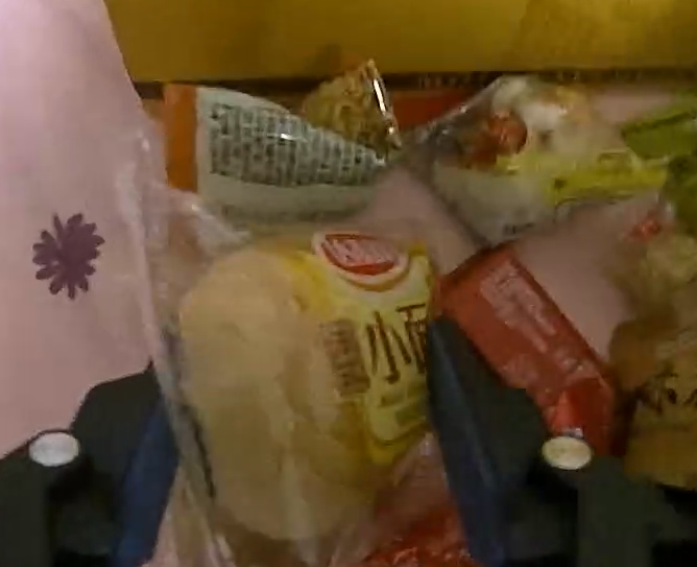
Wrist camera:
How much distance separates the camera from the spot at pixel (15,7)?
About 20.8 cm.
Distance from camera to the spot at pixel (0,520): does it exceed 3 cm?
Yes.
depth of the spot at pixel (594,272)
About 18.3 cm.
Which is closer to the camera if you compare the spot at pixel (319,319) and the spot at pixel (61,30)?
The spot at pixel (319,319).
